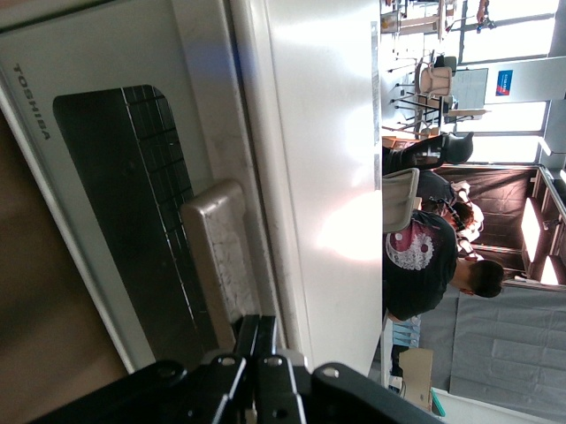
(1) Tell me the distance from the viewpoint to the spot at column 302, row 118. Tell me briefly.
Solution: About 15.7 cm.
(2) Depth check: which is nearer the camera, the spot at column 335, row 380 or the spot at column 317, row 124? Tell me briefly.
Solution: The spot at column 335, row 380 is nearer the lens.
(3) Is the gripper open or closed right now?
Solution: The gripper looks closed.
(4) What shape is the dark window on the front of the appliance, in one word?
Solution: Rectangular
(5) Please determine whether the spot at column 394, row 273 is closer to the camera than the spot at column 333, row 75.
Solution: no
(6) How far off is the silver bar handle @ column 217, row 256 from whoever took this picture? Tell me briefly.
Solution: 13.4 cm or so.
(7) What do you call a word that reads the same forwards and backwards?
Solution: A palindrome
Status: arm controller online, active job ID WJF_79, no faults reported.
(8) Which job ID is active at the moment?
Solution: WJF_79
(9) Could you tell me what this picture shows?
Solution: A sideways view from a robot's wrist shows a white Toshiba appliance with a dark window up close, a black gripper at the edge, and people sitting in a bright room with windows in the background.
